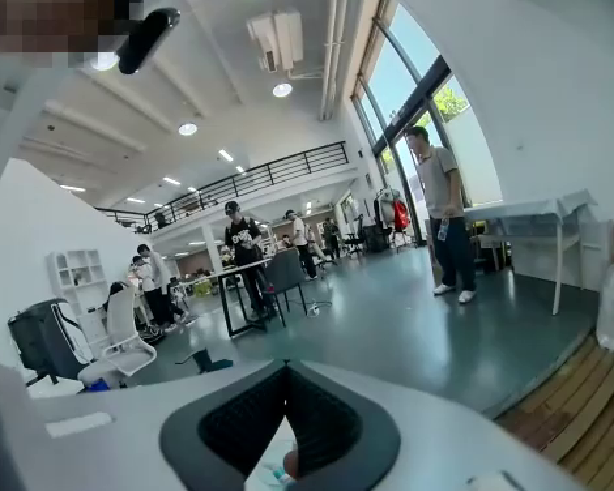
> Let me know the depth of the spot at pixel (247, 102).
Roughly 5.29 metres
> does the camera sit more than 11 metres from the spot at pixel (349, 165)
No
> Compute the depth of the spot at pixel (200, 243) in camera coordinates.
Roughly 6.15 metres
